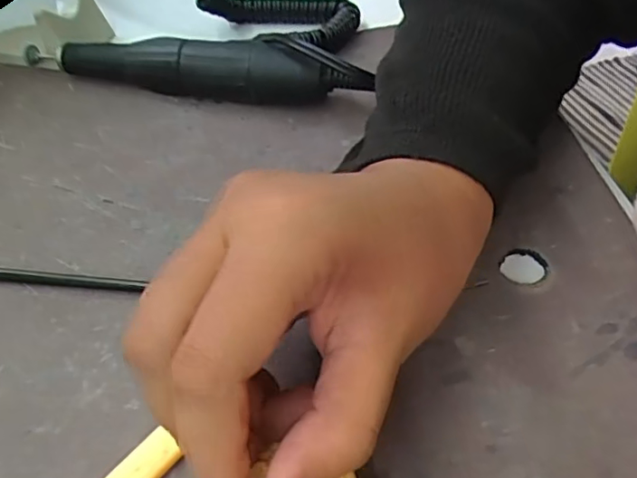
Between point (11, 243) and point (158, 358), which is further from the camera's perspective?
point (11, 243)

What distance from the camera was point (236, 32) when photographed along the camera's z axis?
0.354 m

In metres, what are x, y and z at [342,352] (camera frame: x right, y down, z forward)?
(0.006, 0.030, 0.149)

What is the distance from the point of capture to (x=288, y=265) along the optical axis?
128 millimetres

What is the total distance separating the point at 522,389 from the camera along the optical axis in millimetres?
190

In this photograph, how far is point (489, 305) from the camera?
21.1 cm

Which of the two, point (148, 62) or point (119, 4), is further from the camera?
point (119, 4)

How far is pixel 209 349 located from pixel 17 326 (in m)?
0.123

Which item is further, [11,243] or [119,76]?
[119,76]

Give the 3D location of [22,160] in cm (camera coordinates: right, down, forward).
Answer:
(-14.1, -3.7, 26.8)

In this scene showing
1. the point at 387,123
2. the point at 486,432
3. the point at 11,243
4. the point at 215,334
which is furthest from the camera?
the point at 11,243

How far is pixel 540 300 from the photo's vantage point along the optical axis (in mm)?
214

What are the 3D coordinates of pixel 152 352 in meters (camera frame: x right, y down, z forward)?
(-0.037, 0.025, 0.125)

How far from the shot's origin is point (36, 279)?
220mm

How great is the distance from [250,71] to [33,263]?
0.435ft

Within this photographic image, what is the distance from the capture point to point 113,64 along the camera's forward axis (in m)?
0.295

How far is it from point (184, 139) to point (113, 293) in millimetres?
92

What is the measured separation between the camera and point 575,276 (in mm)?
220

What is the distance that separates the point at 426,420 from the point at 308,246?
0.088m

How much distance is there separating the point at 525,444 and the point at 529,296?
0.058 m

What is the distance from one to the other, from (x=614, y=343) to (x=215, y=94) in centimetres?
21.4

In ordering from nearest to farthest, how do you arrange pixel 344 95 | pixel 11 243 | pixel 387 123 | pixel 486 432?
1. pixel 486 432
2. pixel 387 123
3. pixel 11 243
4. pixel 344 95

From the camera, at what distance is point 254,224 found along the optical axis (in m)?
0.134
